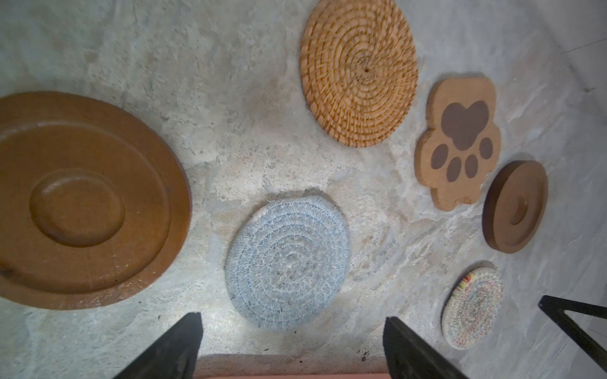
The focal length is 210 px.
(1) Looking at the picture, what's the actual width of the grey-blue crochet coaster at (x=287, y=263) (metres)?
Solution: about 0.104 m
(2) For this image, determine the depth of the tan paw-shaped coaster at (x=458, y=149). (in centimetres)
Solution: about 21.3 cm
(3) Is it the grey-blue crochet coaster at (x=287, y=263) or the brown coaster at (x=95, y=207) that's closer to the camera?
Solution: the brown coaster
